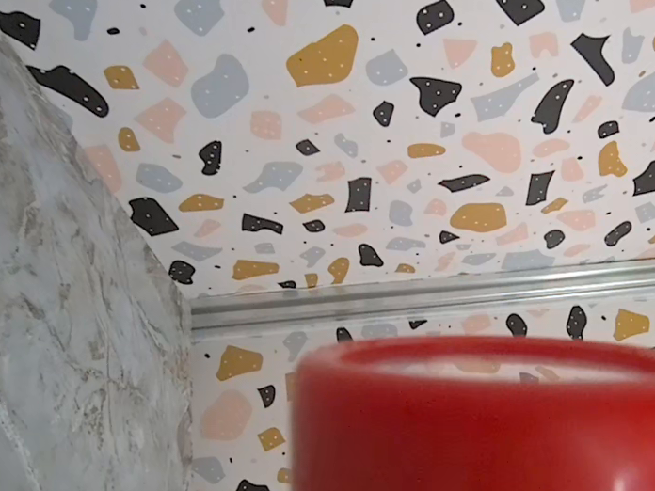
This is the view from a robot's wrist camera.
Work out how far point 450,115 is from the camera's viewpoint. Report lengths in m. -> about 0.568 m
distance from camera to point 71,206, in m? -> about 0.505 m
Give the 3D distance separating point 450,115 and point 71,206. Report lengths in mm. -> about 296 mm
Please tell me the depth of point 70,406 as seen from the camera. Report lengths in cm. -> about 44.6 cm
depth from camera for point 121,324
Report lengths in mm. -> about 556 mm
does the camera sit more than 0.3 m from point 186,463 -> yes
